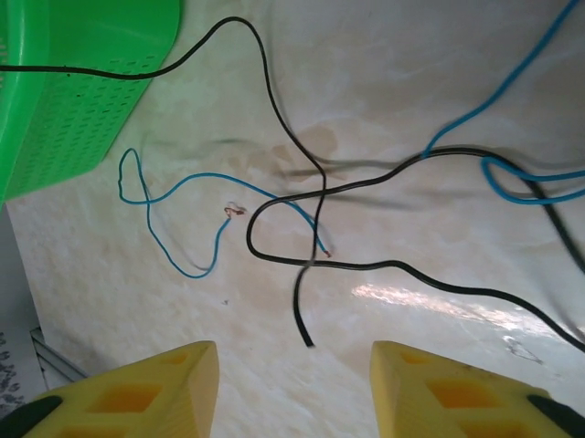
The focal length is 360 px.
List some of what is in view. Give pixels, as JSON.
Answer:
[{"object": "blue cable", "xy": [174, 265]}]

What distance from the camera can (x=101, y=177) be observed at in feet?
1.04

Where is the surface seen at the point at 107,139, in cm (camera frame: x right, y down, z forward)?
(-13.7, -6.2, 26.4)

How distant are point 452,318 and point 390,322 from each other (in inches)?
1.19

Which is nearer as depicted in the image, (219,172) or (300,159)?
(300,159)

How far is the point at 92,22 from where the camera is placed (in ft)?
0.52

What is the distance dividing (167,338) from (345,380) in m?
0.18

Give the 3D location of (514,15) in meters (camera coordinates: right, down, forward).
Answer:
(0.075, -0.070, 0.120)

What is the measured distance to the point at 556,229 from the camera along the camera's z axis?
5.04 inches

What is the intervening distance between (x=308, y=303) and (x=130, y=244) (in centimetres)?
18.8

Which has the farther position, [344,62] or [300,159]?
[300,159]

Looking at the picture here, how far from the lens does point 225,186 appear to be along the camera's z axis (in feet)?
0.74

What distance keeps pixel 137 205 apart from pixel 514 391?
286 millimetres

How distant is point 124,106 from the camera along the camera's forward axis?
0.780ft

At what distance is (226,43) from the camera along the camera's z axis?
19.6cm

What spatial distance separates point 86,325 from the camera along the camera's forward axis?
1.414 ft

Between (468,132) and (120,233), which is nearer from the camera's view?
(468,132)

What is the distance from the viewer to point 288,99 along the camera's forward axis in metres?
0.18
